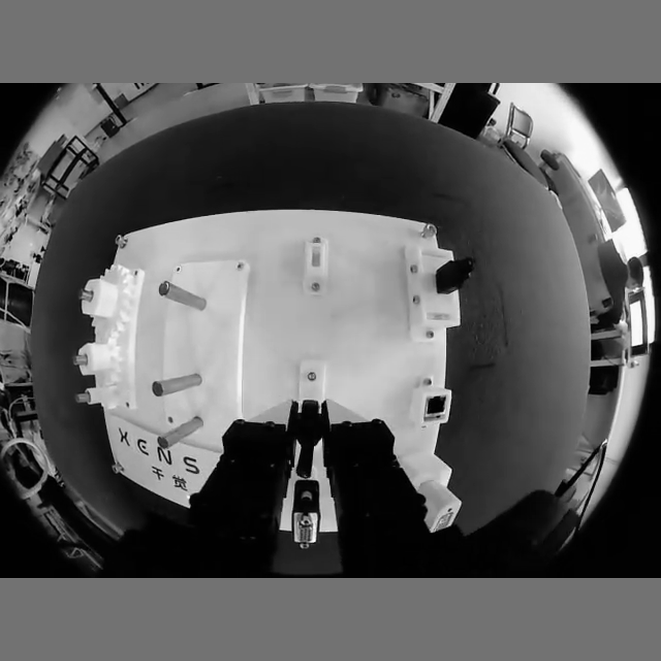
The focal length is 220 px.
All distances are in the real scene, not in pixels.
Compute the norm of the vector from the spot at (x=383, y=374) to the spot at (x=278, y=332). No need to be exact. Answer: 72 mm
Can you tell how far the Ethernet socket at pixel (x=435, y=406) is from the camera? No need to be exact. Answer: 113 mm
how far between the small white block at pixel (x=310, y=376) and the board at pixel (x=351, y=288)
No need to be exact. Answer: 61 mm
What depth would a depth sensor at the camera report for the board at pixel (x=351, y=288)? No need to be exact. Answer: 138 mm
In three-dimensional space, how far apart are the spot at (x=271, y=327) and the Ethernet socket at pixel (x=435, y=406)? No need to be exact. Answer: 113 mm
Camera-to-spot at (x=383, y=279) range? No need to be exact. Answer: 139 mm
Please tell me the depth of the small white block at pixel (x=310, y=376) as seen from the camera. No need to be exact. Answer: 132 mm
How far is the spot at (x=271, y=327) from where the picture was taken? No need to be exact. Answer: 135 mm
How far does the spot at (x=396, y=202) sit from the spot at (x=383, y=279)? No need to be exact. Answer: 79 mm
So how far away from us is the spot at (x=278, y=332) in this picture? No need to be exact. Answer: 135 mm
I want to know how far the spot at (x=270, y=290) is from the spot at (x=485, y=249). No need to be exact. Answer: 197 mm
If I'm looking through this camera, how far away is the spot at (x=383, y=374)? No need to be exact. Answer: 133 mm
